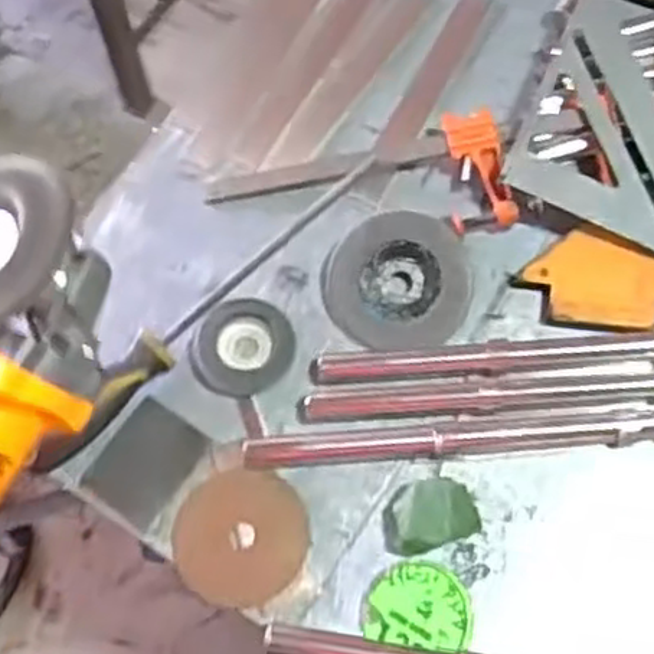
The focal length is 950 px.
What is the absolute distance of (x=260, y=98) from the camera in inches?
27.55

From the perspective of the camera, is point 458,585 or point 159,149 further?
point 159,149

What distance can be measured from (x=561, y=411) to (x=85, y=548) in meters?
1.097

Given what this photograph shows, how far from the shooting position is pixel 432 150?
676mm

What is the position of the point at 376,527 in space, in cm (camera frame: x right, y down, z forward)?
(3.2, 12.6, 60.0)

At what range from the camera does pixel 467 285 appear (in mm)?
631

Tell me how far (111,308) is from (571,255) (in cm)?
31.9

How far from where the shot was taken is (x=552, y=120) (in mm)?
651

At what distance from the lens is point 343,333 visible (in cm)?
64.0

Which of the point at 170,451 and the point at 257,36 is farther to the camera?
the point at 257,36

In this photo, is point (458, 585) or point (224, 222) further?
point (224, 222)

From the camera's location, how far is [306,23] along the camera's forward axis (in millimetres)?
718

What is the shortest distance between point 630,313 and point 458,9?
0.275 metres

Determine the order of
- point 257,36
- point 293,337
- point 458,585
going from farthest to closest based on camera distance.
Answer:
1. point 257,36
2. point 293,337
3. point 458,585

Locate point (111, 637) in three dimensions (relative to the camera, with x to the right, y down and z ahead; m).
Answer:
(-0.322, 0.467, 1.481)

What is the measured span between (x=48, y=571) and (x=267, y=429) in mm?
1018

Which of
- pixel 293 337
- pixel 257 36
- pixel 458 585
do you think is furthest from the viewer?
pixel 257 36

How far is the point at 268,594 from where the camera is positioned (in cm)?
59.3

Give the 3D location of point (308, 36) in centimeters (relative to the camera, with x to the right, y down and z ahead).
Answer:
(-1.4, -22.2, 71.4)

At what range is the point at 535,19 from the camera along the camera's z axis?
2.308 feet

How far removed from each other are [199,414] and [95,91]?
135.3 centimetres

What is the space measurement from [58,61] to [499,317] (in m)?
1.444

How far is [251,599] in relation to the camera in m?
0.594
